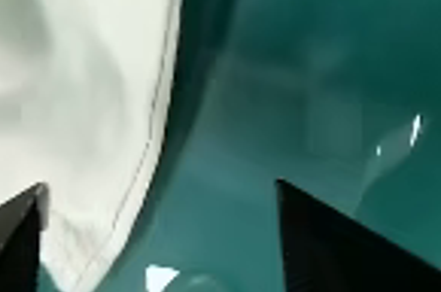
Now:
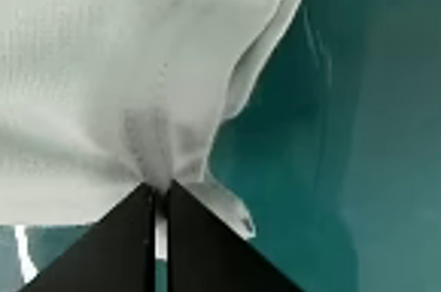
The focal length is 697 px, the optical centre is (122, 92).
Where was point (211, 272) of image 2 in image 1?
on the gripper
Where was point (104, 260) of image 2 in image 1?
on the gripper
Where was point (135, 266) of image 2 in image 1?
on the gripper
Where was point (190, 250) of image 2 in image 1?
on the gripper
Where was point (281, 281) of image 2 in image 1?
on the gripper
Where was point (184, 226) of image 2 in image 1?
on the gripper
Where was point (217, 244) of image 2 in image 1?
on the gripper
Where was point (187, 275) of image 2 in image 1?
on the gripper
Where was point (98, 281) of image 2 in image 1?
on the gripper
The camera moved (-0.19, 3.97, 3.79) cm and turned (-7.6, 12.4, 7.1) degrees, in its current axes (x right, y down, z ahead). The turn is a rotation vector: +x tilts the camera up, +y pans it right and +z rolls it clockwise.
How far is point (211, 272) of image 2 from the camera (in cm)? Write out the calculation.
In image 1: it moves with the camera, so can't triangulate
Depth by eye: about 11.7 cm
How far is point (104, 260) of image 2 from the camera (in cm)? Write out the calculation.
In image 1: it moves with the camera, so can't triangulate
Depth by eye: about 12.2 cm
